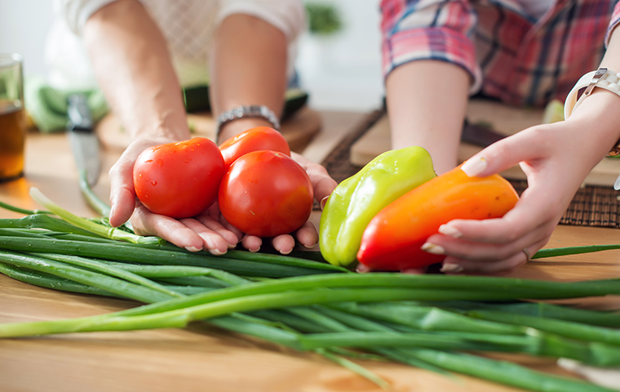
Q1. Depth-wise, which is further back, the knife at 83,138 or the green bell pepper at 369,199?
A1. I'd go with the knife.

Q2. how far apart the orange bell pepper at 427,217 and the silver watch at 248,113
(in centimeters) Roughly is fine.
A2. Best guess: 37 cm.

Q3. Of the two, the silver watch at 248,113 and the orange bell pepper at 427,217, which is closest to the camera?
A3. The orange bell pepper, by the look of it.

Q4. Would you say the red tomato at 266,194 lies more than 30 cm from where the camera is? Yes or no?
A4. yes

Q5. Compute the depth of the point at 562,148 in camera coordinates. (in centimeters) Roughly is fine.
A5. Somewhere near 52 cm.

